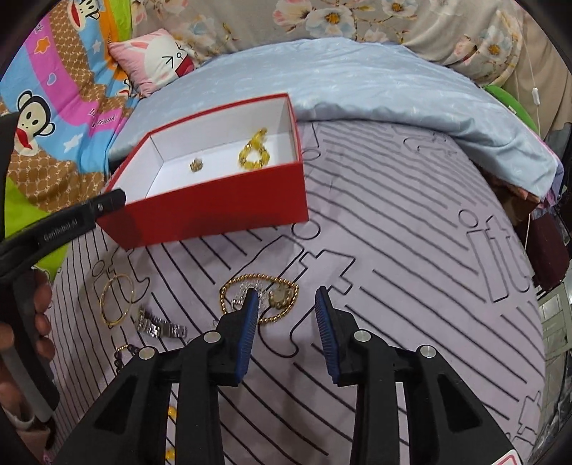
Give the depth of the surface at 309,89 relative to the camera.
0.329m
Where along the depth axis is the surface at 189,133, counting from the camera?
0.287m
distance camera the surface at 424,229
0.179m
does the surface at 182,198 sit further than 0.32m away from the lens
no
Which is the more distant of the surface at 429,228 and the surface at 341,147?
the surface at 341,147
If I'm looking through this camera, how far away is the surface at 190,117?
0.268m
